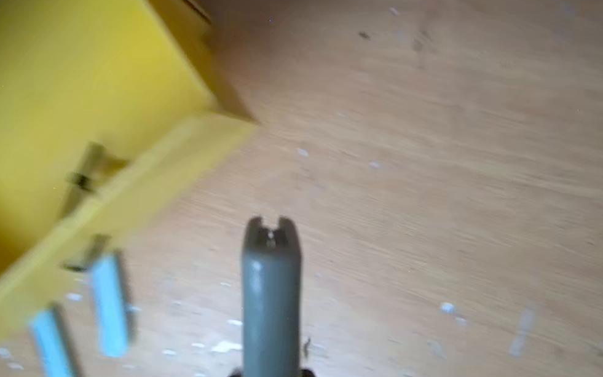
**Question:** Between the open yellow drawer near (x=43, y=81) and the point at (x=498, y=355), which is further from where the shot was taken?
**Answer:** point at (x=498, y=355)

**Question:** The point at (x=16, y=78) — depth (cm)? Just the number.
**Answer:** 21.6

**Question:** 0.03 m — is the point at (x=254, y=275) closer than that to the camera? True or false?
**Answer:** False.

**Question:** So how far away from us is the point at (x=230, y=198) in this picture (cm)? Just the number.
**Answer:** 27.9

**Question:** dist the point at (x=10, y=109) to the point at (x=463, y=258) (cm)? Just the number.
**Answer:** 28.0

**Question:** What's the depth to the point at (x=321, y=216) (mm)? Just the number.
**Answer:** 272

